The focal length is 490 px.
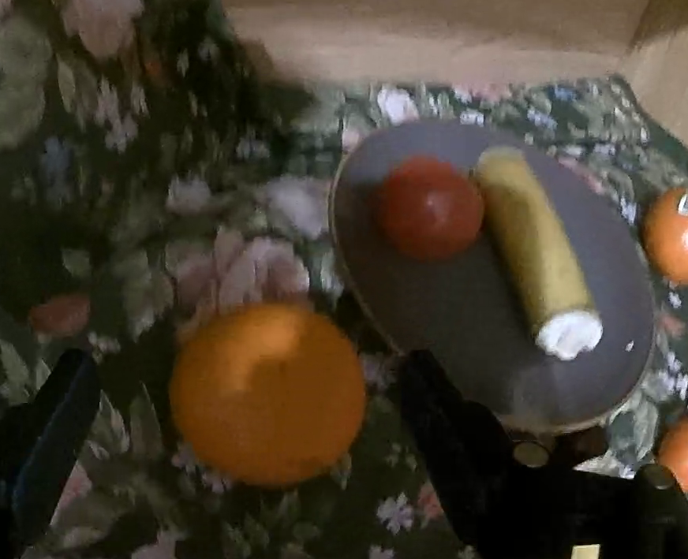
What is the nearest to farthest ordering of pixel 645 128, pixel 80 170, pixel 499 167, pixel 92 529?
pixel 92 529 < pixel 80 170 < pixel 499 167 < pixel 645 128

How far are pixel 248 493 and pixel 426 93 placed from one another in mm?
283

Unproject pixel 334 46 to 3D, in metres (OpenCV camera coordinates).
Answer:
(-0.002, -0.148, 0.286)

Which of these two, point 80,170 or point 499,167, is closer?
point 80,170

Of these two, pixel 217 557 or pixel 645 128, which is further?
pixel 645 128

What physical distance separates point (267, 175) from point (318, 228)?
0.054 m

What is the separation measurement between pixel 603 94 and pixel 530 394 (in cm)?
34.7

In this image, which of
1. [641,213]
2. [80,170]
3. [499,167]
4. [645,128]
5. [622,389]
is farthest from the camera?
[645,128]

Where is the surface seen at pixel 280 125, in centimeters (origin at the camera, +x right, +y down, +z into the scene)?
(-3.4, -8.6, 26.0)

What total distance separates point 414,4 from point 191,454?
0.291 metres

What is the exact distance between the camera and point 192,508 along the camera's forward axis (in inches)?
5.87

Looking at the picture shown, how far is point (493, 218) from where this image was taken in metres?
0.233

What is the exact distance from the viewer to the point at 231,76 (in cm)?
23.1

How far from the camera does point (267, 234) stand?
0.215 meters

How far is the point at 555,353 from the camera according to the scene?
21.7 cm

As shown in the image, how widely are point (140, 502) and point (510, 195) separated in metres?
0.210

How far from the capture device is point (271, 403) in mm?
137

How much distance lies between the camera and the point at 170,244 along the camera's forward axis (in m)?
0.199

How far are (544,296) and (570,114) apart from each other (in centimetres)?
24.7

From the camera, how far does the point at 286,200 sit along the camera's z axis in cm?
23.9

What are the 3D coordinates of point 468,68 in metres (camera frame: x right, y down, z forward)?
(0.104, -0.162, 0.349)

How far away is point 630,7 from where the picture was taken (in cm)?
36.6
